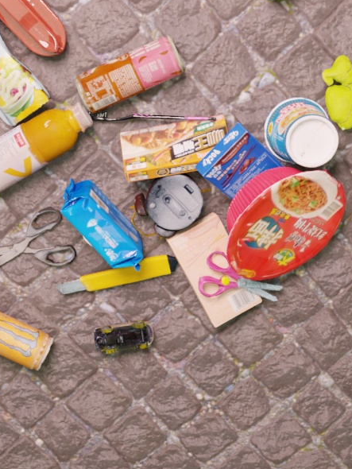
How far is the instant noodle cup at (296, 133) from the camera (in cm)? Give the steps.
Opposite edges: (264, 133), (338, 133)
True span parallel to the image plane: about 10.4 cm
Span in pixels = 338 - 264 = 74 px
Focal length: about 730 px
Distance = focal length * true span / span in pixels = 730 * 10.4 / 74 = 102.6 cm
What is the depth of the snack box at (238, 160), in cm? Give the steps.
Opposite edges: (261, 143), (216, 187)
True span parallel to the image plane: about 8.9 cm
Span in pixels = sqrt((261 - 216)^2 + (187 - 143)^2) = 63 px
Distance = focal length * true span / span in pixels = 730 * 8.9 / 63 = 103.1 cm
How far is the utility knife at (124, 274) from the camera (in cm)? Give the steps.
Opposite edges: (57, 289), (177, 261)
True span parallel to the image plane: about 18.6 cm
Span in pixels = sqrt((177 - 57)^2 + (289 - 261)^2) = 123 px
Distance = focal length * true span / span in pixels = 730 * 18.6 / 123 = 110.4 cm
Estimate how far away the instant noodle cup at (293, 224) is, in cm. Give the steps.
Opposite edges: (226, 220), (341, 220)
True span parallel to the image plane: about 16.4 cm
Span in pixels = 341 - 226 = 115 px
Distance = focal length * true span / span in pixels = 730 * 16.4 / 115 = 104.1 cm
